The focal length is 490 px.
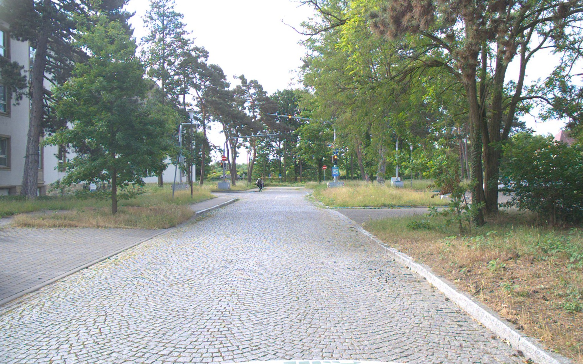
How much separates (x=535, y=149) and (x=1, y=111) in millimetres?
32965

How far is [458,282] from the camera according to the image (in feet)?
22.2

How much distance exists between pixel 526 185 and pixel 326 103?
19.6 ft

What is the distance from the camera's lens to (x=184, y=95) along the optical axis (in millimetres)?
64589

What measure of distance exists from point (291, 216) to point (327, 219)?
5.29 feet

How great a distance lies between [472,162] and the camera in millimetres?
13256

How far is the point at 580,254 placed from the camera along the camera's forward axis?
22.7 feet

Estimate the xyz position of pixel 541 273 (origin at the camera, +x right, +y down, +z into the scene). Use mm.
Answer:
(3211, 1175, 6406)

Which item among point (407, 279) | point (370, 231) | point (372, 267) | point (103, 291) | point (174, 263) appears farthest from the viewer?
point (370, 231)

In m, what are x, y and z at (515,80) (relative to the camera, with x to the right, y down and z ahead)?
(6.77, -2.90, 15.15)

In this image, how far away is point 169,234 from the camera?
14578 millimetres

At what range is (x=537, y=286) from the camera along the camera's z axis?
5.88 m

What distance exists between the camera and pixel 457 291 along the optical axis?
661 cm

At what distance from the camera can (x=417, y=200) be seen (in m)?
27.0

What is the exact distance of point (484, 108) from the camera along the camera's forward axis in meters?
14.5

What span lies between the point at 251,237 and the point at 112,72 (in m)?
9.47

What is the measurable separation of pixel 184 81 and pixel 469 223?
167 feet

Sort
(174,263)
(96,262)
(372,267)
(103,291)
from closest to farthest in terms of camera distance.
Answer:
1. (103,291)
2. (372,267)
3. (174,263)
4. (96,262)

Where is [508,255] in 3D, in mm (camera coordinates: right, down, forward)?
(3401, 1167, 7844)

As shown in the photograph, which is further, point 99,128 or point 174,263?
point 99,128

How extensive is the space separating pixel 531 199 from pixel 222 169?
5561 cm

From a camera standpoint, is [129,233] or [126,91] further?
[126,91]

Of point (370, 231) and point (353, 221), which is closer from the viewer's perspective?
point (370, 231)
